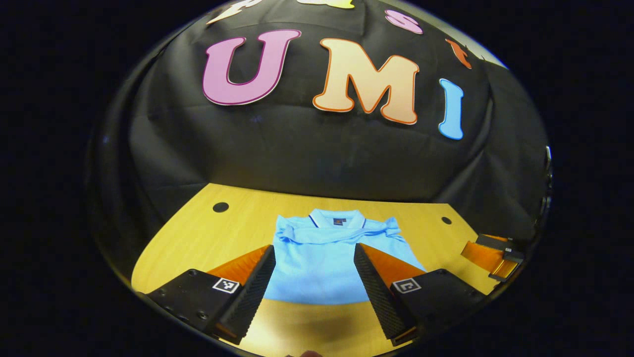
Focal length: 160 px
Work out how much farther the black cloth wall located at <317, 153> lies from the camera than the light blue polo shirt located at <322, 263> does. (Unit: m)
0.160
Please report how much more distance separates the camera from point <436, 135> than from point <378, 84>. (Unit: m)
0.066
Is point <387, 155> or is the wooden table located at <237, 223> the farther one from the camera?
point <387, 155>
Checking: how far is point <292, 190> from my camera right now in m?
0.523
